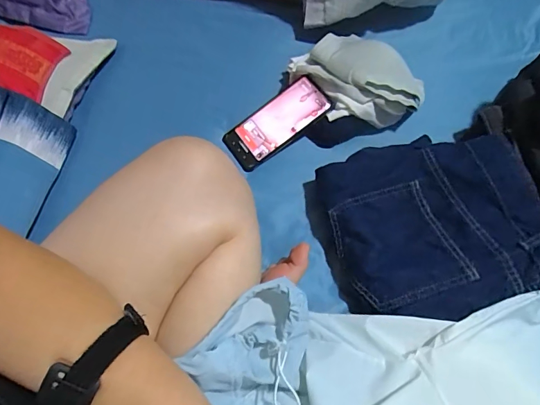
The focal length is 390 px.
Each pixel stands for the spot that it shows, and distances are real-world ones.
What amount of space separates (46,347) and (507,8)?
0.938 m

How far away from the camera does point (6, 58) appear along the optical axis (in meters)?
0.582

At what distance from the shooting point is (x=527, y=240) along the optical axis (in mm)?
452

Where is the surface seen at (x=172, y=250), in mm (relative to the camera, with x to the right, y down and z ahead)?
(-84, 42, 339)

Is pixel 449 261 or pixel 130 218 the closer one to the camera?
pixel 130 218

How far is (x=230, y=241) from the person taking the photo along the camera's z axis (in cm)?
35.1

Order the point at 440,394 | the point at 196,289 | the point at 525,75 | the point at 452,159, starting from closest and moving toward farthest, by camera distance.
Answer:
the point at 196,289 → the point at 440,394 → the point at 452,159 → the point at 525,75

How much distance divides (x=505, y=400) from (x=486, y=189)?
239mm

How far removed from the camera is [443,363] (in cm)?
40.3

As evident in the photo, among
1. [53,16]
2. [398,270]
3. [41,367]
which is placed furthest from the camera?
[53,16]

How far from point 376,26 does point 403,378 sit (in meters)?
0.610

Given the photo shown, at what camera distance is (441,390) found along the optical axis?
1.282 feet

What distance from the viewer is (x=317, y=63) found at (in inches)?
23.73

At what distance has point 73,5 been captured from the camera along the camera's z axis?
732mm

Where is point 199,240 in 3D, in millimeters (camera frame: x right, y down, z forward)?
(-62, 34, 343)

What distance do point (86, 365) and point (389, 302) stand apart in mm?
324

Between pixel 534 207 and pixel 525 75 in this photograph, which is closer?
pixel 534 207

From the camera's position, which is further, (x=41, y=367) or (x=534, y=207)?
(x=534, y=207)

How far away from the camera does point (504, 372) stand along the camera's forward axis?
411 millimetres

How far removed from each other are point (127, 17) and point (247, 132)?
1.209 ft

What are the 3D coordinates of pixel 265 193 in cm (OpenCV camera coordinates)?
(-0.6, -1.3, 57.9)

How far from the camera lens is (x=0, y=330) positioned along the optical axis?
0.876ft

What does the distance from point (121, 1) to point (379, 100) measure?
1.822 feet
